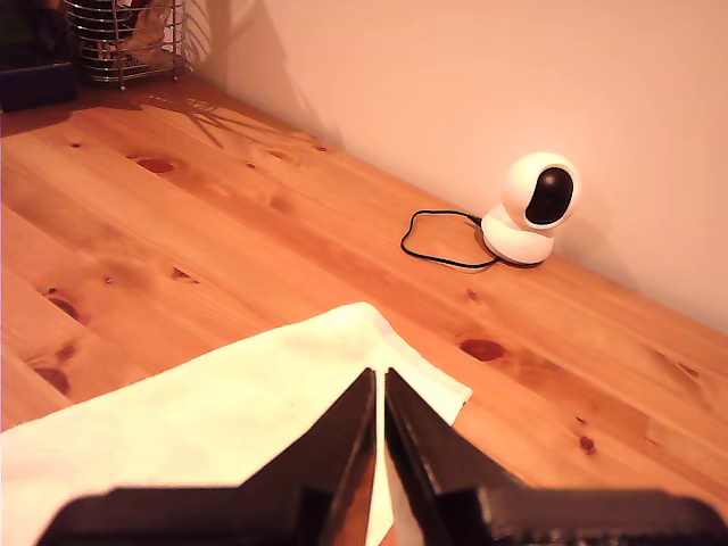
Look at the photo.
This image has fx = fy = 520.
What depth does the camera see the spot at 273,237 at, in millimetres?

528 mm

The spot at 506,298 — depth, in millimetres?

524 mm

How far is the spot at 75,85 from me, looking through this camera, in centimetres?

69.4 cm

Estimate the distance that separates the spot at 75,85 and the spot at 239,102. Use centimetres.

21.2 cm

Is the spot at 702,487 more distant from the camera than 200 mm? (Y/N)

Y

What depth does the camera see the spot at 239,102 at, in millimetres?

759 mm

